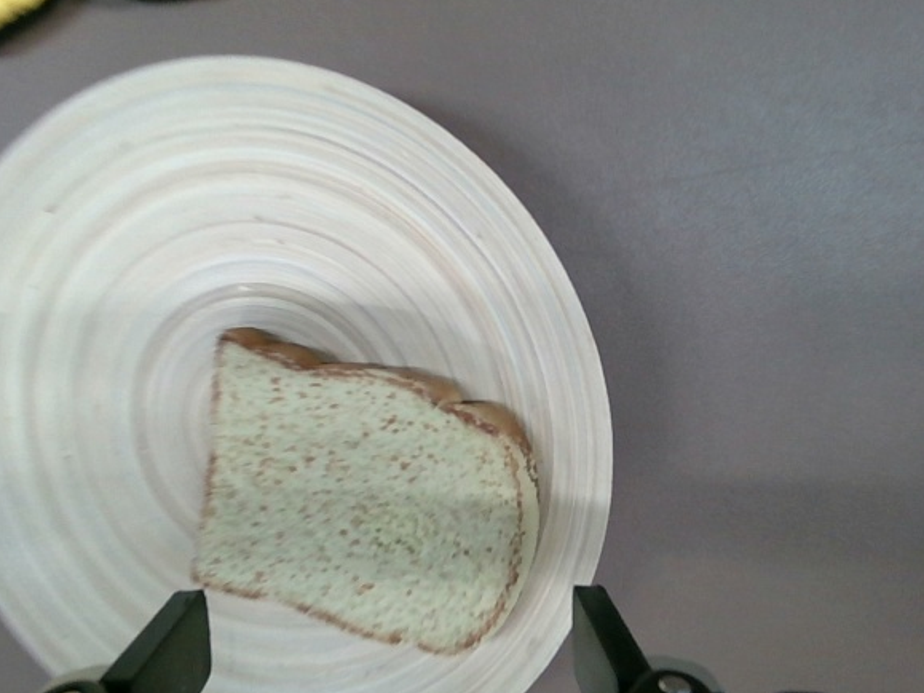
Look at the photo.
fingers to the bread seen at column 372, row 498 how far
(1) 3.3 inches
(2) 6.8 inches
1
Please report the left/right offset of the plate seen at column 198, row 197 from the gripper.
(1) 3.3 inches to the right
(2) 3.3 inches to the left
2
In the hand cam, gripper up or down to aim squarely at the plate?
(1) up
(2) down
1
